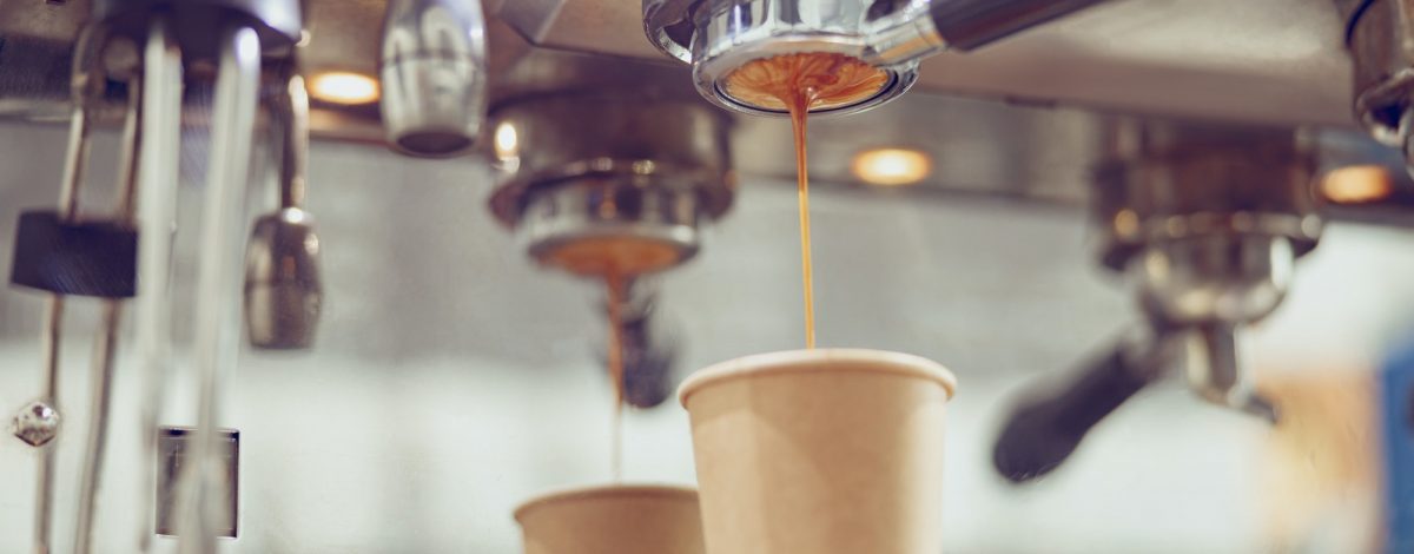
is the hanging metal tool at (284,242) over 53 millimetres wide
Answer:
No.
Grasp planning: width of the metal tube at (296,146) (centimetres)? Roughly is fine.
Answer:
I'd put it at 1 centimetre.
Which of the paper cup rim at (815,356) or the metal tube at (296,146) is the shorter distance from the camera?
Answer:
I'd say the paper cup rim.
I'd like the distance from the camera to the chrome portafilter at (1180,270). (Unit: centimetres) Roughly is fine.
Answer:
That's 108 centimetres.
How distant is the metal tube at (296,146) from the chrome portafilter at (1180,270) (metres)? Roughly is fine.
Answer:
0.38 metres or so.
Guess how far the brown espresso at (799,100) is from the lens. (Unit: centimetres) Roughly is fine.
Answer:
The camera is 85 centimetres from the brown espresso at (799,100).
